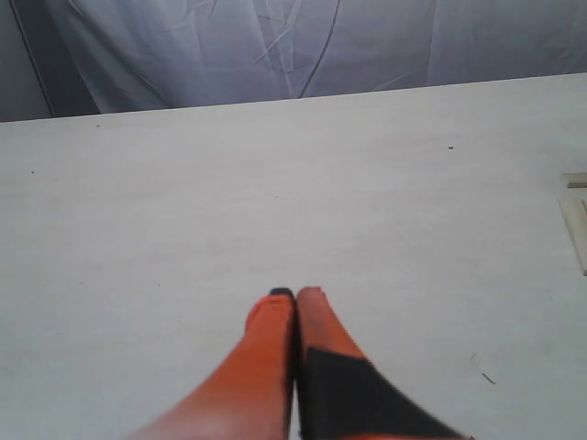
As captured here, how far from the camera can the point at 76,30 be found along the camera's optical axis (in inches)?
30.62

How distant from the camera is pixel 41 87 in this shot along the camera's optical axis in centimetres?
84.3

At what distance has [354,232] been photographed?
41.3 centimetres

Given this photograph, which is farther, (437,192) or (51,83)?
(51,83)

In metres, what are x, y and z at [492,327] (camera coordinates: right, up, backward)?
(0.143, -0.091, -0.324)

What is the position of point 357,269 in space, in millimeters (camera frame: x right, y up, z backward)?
(54, -58, -373)

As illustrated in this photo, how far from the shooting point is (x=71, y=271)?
1.245 ft

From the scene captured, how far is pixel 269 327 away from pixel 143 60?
0.779m

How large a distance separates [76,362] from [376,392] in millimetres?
296

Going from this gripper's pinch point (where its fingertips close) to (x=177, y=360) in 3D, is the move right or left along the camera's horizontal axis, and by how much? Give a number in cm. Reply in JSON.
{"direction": "left", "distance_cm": 7.9}

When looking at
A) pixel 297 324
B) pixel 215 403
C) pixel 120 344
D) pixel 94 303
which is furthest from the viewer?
pixel 94 303

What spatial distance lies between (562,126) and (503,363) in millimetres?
400

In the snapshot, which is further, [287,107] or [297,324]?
[287,107]

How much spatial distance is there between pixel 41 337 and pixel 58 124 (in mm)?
376

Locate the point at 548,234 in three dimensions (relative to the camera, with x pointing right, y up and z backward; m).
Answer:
(0.229, -0.031, -0.406)

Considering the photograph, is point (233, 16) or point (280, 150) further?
point (233, 16)

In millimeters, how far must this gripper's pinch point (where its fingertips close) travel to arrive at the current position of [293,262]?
263

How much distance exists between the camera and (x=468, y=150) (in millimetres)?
532

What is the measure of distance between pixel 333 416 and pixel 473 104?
65.3cm

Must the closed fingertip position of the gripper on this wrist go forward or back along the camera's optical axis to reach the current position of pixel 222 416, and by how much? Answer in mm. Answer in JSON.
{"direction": "back", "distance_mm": 56}

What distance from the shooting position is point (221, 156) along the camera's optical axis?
53.3 cm

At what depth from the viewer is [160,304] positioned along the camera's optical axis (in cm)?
34.7

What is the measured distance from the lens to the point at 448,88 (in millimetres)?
694

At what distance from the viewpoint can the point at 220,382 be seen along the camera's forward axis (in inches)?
2.89

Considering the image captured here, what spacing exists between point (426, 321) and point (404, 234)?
98 mm

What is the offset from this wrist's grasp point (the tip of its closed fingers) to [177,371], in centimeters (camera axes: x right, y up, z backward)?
(-7.7, -8.2, -18.0)

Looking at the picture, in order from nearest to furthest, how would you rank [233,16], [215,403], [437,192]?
1. [215,403]
2. [437,192]
3. [233,16]
